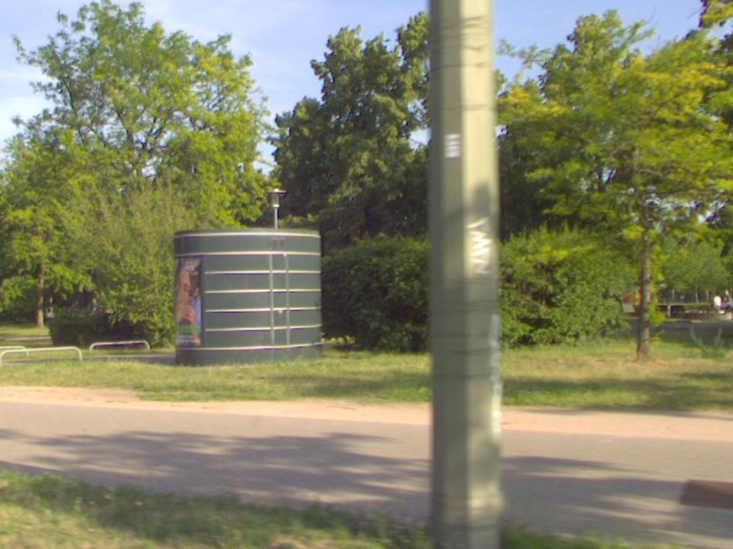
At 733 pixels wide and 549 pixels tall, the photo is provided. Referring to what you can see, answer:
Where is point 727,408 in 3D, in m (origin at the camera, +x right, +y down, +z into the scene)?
(4.24, 1.57, 12.19)

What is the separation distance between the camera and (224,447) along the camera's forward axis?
8961mm

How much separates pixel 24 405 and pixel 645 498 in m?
8.27

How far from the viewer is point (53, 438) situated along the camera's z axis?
9443mm

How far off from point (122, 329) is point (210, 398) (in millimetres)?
18608

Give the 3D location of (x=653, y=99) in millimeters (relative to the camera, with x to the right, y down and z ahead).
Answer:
(5488, -3282, 19999)

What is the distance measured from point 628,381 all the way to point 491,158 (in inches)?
415

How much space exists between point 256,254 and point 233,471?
11147 mm

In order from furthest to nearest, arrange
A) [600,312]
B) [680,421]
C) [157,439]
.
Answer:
1. [600,312]
2. [680,421]
3. [157,439]

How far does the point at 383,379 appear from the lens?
1560 centimetres

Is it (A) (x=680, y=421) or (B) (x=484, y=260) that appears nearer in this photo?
(B) (x=484, y=260)

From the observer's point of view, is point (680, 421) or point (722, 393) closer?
point (680, 421)

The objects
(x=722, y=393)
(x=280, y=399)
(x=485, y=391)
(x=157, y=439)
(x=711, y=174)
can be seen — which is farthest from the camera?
(x=711, y=174)

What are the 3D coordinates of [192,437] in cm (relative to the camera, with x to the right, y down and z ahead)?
(-181, 164, 959)

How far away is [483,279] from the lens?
5577mm

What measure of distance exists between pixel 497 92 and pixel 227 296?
43.9ft

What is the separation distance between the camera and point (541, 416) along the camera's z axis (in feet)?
38.0

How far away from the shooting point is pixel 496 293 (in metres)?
5.64

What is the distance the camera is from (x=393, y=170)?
42.0m

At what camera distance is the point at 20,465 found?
8107 mm

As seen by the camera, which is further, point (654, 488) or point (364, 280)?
point (364, 280)

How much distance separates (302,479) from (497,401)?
2.56 meters

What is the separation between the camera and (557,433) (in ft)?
33.0
